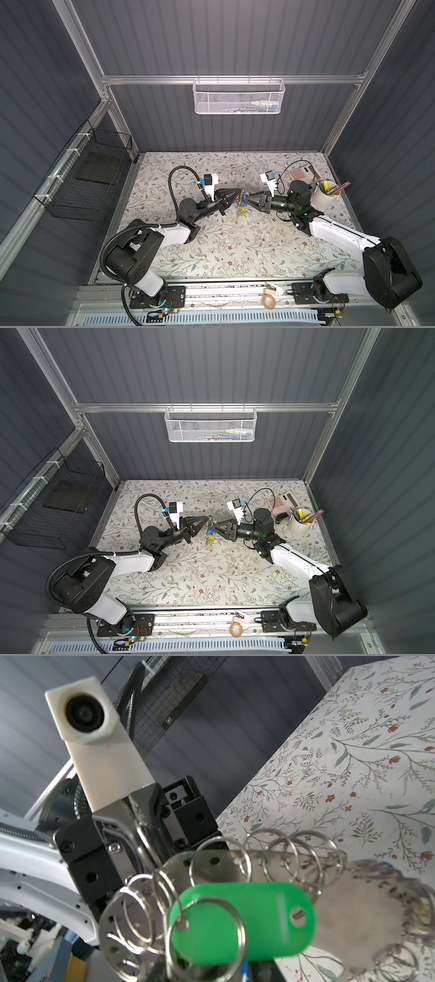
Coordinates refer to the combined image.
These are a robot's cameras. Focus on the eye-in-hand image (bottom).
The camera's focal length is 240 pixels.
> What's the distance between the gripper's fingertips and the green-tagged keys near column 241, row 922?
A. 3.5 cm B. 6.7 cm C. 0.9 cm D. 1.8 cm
A
